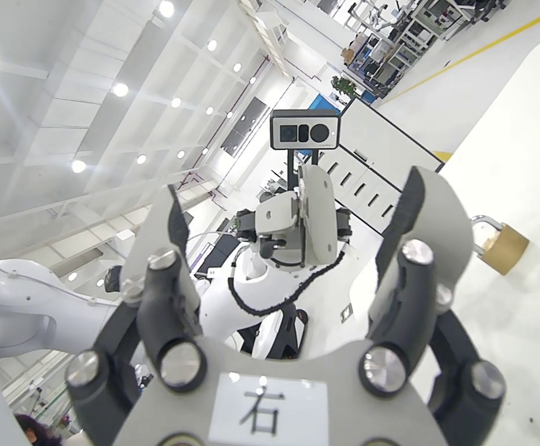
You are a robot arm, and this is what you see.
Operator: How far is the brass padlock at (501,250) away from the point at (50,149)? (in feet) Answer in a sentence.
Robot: The distance is about 15.3 feet.
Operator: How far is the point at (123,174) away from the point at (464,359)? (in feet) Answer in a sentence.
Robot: The distance is about 20.3 feet.
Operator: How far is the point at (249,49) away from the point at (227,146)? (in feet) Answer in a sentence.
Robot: The distance is about 8.0 feet.
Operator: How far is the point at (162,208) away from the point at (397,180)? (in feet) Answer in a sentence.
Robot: The distance is about 6.9 feet.
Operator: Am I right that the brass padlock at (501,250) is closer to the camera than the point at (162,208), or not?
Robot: no
